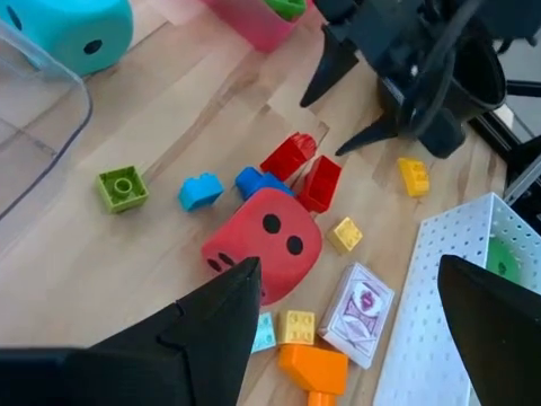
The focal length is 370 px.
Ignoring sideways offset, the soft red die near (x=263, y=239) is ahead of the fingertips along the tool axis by 18.0 cm.
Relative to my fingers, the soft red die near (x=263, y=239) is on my left.
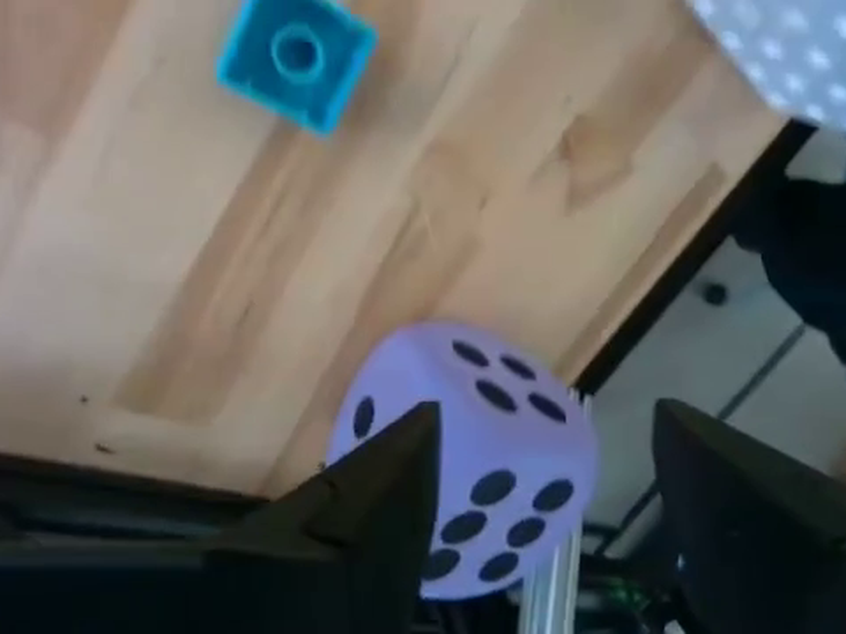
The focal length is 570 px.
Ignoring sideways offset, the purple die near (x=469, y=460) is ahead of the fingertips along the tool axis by 5.8 cm.
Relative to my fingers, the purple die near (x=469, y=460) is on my left.
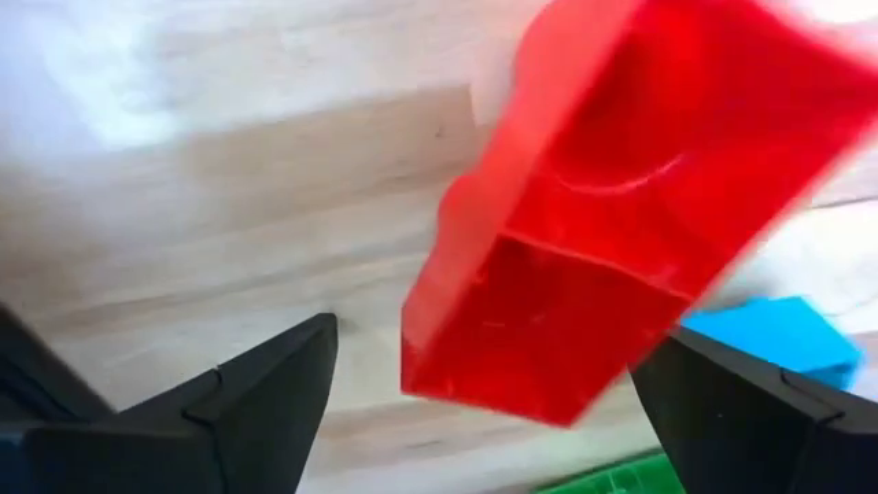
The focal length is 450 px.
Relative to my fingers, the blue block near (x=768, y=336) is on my right.
